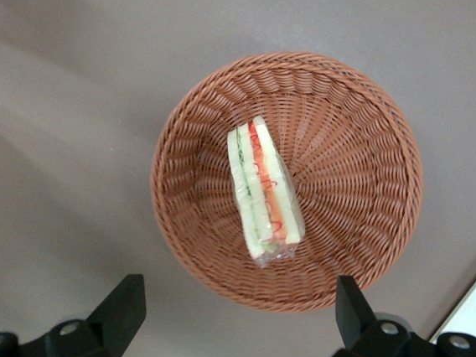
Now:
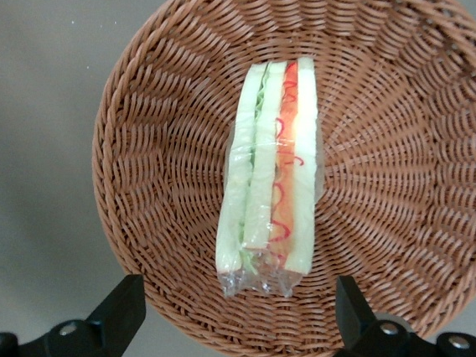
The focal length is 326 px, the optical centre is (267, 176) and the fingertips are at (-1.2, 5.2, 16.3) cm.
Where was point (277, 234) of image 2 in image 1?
[276, 228]
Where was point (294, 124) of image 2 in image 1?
[264, 163]
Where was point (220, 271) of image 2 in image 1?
[255, 257]
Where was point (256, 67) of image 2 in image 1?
[231, 134]
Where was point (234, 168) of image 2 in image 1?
[241, 201]
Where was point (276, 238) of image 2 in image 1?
[276, 230]
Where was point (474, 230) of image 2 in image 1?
[398, 211]
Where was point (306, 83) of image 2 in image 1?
[263, 134]
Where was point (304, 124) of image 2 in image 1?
[270, 160]
